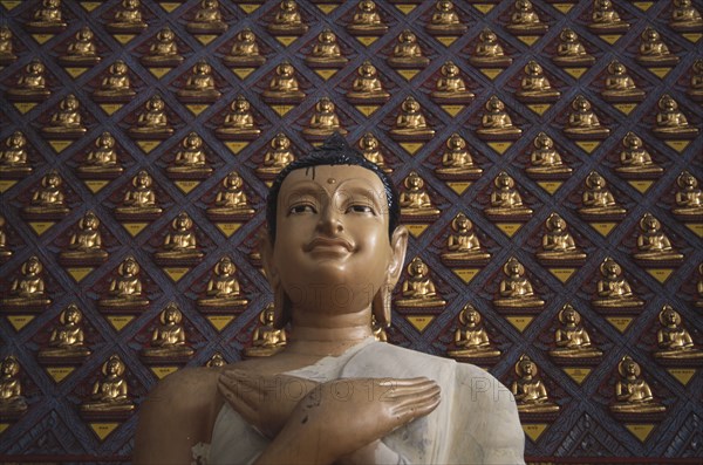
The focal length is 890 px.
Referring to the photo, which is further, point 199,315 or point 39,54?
point 39,54

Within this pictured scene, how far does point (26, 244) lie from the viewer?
5020 mm

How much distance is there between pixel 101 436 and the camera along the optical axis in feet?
14.4

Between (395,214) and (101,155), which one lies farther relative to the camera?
(101,155)

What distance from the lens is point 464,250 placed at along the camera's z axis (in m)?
4.97

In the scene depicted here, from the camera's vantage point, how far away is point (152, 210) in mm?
5113

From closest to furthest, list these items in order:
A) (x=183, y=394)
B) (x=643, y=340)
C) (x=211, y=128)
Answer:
(x=183, y=394), (x=643, y=340), (x=211, y=128)

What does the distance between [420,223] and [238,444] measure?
270cm

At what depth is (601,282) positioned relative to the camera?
482cm

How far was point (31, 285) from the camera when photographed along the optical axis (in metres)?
4.82

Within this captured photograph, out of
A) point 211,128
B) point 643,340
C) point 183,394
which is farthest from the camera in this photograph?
point 211,128

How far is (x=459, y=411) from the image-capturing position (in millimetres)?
2727

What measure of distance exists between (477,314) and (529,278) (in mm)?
388

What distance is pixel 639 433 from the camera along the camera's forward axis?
14.3 ft

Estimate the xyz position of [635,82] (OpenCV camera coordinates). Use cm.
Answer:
(181, -96, 566)

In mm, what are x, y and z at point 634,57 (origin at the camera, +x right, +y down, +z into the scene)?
(1842, -1137, 5770)

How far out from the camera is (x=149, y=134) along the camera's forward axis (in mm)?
5441

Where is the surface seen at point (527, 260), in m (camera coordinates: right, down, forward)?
(0.99, 0.16, 4.96)

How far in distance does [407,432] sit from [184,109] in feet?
11.6

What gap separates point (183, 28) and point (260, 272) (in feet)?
6.51

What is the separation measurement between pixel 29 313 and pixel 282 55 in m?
2.30

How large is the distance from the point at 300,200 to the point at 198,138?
2556 mm

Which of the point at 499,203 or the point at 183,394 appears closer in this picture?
the point at 183,394
